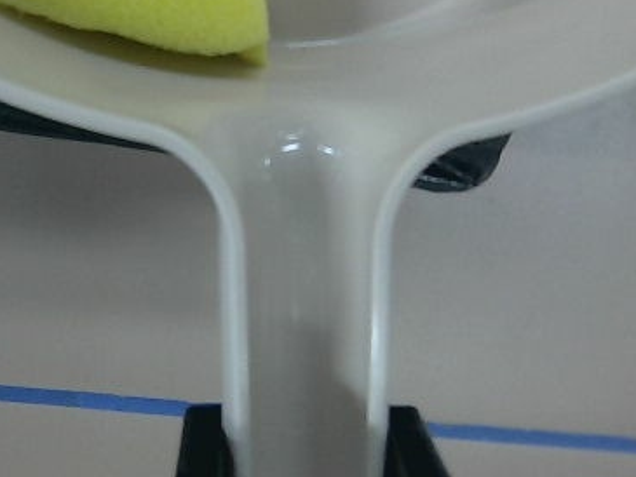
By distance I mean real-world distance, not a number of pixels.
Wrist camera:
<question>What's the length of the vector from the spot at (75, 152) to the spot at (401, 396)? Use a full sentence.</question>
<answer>A string stretched from the spot at (75, 152) to the spot at (401, 396) would measure 20.7 centimetres.</answer>
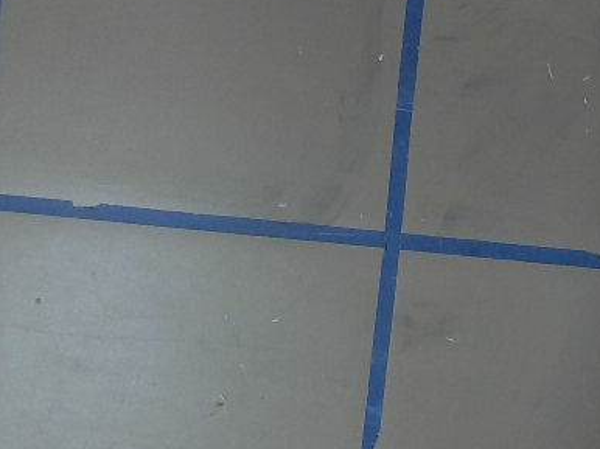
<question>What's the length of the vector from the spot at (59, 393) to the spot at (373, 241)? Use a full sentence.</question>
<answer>A string stretched from the spot at (59, 393) to the spot at (373, 241) would measure 21.1 centimetres.</answer>
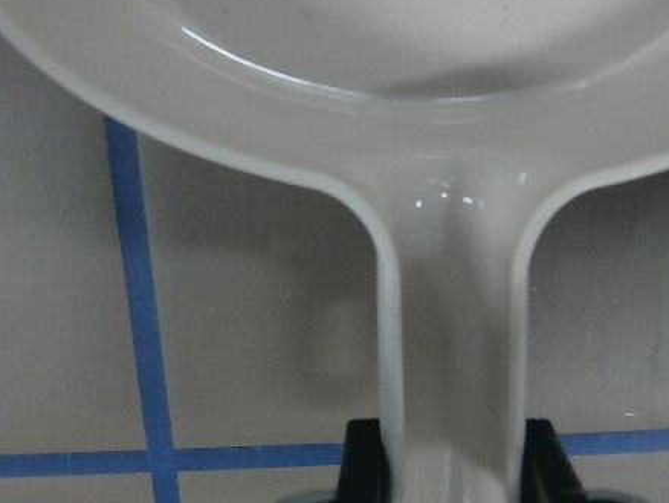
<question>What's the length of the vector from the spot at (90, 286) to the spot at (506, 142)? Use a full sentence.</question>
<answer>A string stretched from the spot at (90, 286) to the spot at (506, 142) would measure 16.1 centimetres.</answer>
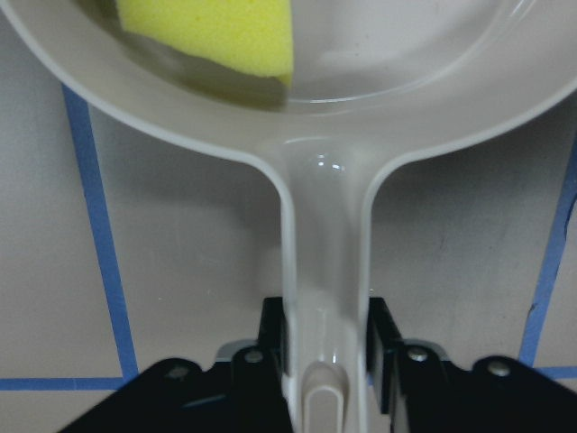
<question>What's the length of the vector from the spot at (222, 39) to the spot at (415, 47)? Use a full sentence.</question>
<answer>A string stretched from the spot at (222, 39) to the spot at (415, 47) would measure 8.2 centimetres.</answer>
